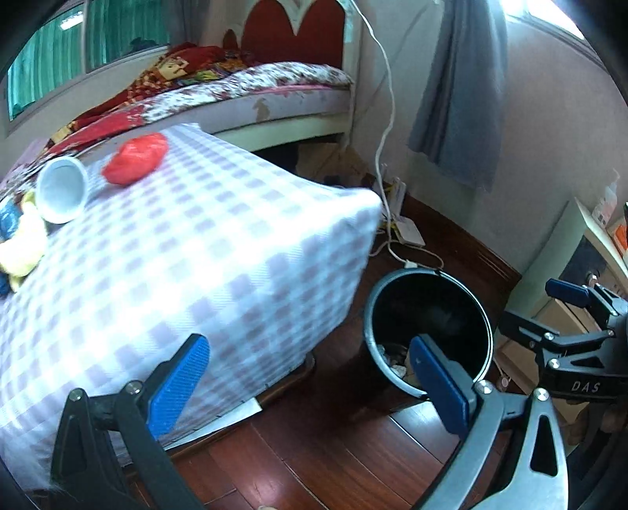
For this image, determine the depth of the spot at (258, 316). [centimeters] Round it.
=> Around 18 centimeters
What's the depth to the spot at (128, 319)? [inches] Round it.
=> Around 4 inches
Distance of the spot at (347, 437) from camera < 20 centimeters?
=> Nope
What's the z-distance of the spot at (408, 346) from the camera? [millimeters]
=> Around 533 millimeters
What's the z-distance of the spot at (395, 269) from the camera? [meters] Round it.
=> Around 0.73 meters
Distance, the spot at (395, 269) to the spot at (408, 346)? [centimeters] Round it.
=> Around 28 centimeters
